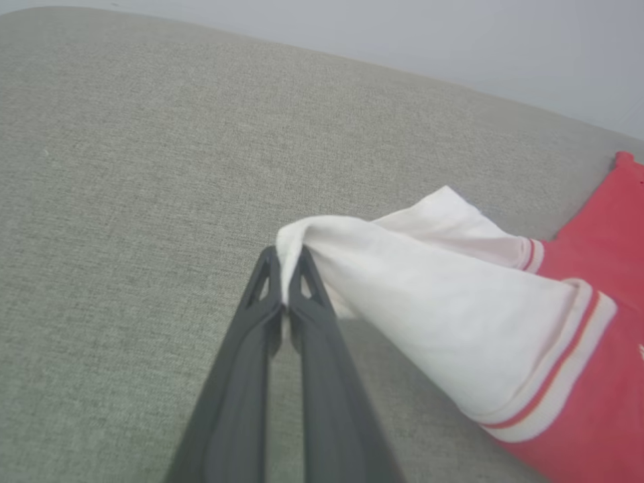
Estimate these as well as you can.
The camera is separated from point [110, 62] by 26.1 cm.
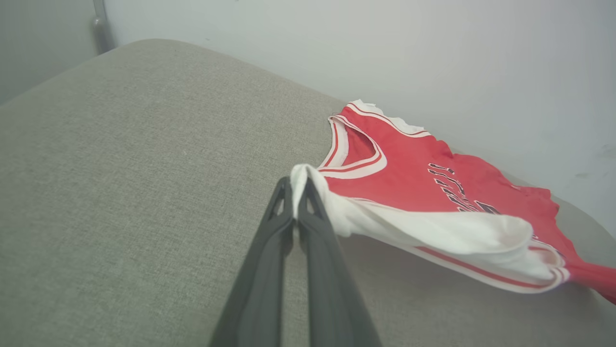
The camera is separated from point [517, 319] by 23.9 cm.
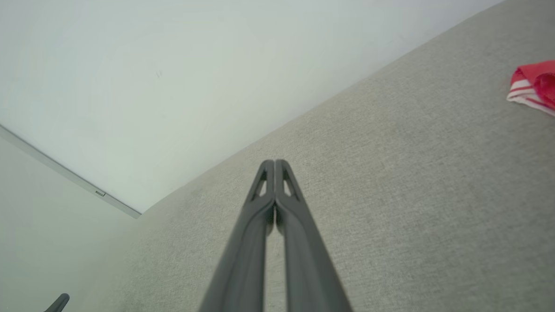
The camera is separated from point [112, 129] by 76.0 cm.
